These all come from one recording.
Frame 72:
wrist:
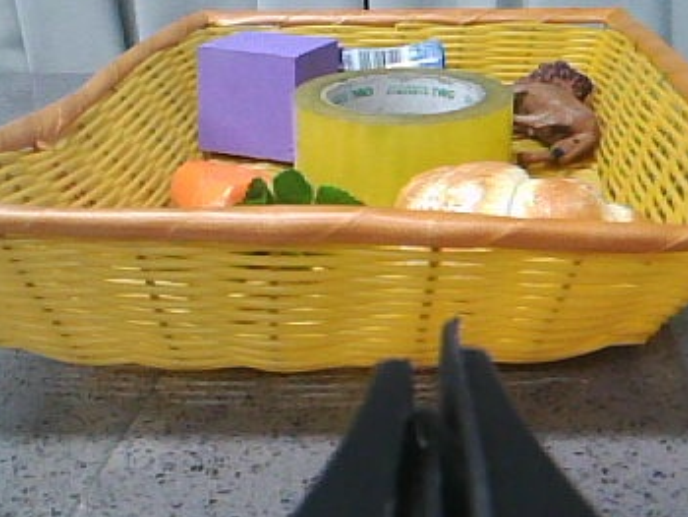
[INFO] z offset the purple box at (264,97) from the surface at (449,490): 42cm
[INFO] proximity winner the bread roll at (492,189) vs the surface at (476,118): the bread roll at (492,189)
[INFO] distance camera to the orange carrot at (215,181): 39cm
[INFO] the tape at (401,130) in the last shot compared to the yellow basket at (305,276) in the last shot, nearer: the yellow basket
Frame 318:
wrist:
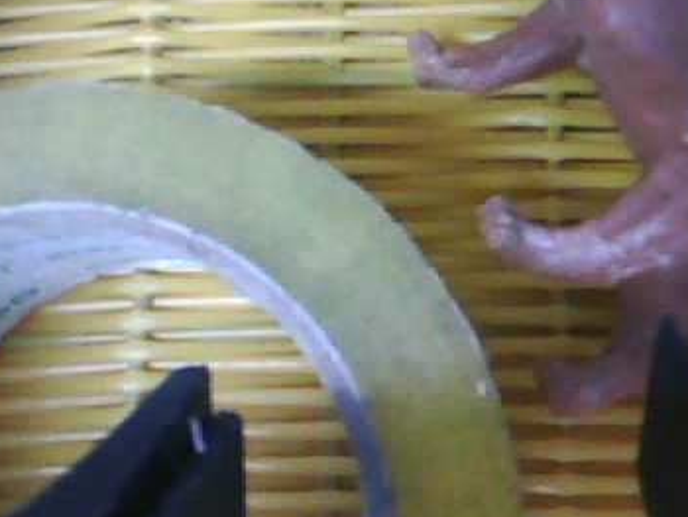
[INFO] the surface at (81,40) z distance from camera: 18cm
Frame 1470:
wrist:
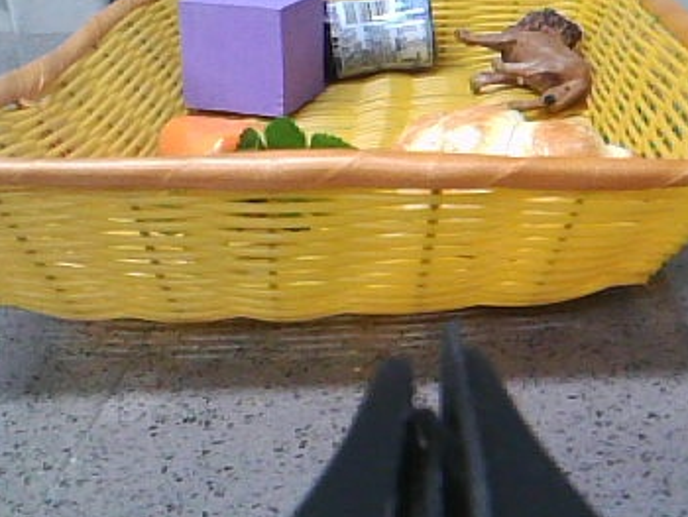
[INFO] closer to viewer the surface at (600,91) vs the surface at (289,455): the surface at (289,455)
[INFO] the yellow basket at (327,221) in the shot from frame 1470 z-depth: 27cm
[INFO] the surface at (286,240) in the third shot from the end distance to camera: 27cm
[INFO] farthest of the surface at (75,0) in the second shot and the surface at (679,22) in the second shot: the surface at (75,0) in the second shot
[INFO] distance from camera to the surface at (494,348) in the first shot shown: 31cm
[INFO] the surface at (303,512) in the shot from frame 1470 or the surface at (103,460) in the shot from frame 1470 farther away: the surface at (103,460) in the shot from frame 1470
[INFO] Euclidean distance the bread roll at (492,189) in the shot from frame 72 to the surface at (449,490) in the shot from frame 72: 24cm
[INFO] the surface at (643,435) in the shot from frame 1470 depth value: 27cm
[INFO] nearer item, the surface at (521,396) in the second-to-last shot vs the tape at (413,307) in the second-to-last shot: the tape at (413,307) in the second-to-last shot
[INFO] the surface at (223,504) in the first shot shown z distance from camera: 29cm
